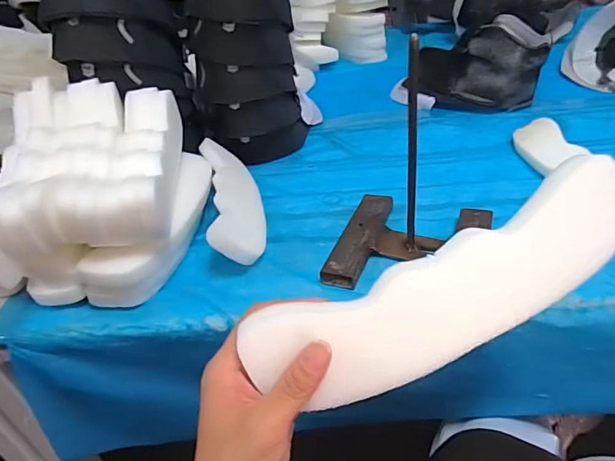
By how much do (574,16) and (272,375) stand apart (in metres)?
1.243

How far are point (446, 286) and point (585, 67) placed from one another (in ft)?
2.888

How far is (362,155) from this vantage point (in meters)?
0.764

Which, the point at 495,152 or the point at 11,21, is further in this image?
the point at 11,21

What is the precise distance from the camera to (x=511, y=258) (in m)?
0.283

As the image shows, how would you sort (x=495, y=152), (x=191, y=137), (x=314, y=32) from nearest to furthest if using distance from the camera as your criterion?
(x=495, y=152), (x=191, y=137), (x=314, y=32)

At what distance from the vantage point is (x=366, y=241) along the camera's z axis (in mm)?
534

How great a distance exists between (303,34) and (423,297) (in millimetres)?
973

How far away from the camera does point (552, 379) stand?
1.622ft

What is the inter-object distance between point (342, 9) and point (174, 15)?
1.641ft

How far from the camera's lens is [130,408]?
0.608 m

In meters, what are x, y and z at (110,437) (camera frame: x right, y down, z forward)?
(-0.261, 0.276, 0.619)

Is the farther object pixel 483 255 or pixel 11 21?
pixel 11 21

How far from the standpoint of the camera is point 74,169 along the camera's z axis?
0.509 metres

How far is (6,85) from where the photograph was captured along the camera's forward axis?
93.7 cm

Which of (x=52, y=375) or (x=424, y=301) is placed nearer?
(x=424, y=301)

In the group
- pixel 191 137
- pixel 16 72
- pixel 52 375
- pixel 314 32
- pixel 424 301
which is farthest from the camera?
pixel 314 32

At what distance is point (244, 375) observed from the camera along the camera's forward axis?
0.274m

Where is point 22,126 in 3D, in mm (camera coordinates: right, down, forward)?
(-337, -124, 557)

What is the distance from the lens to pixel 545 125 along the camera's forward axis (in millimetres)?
695

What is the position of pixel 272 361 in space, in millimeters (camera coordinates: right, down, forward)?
(-21, 77, 270)

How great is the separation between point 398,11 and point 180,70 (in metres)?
1.164

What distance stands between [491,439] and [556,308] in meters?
0.171
